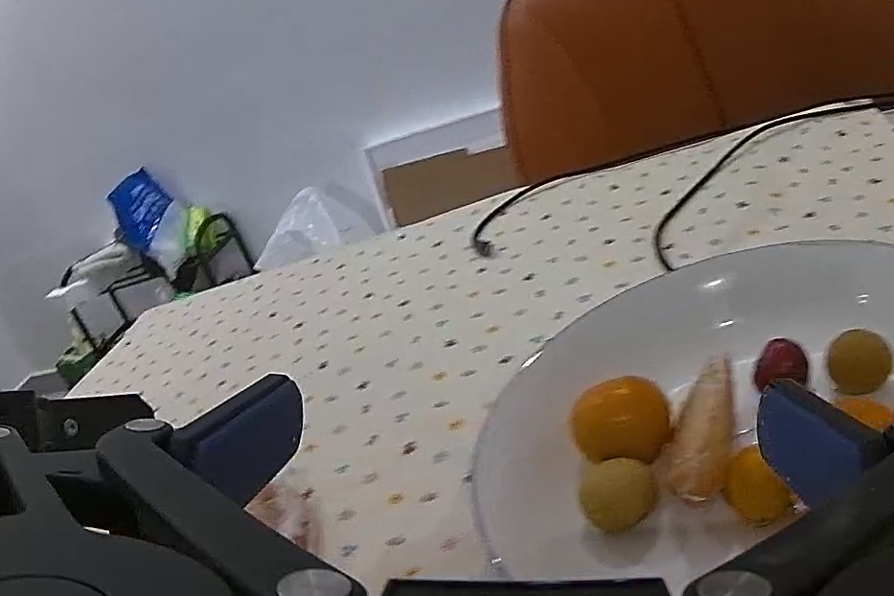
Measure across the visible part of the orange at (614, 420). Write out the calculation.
True size ≈ 3.7 cm
Edges: (570, 420), (670, 420)
Apparent size = 670 − 570 = 100 px
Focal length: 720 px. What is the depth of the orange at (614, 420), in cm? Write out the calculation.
Depth = focal length × true size / apparent size = 720 × 3.7 / 100 = 26.6 cm
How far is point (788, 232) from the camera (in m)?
0.395
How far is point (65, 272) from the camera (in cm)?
210.3
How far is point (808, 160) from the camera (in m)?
0.471
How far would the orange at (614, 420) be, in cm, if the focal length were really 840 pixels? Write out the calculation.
Depth = focal length × true size / apparent size = 840 × 3.7 / 100 = 31.1 cm
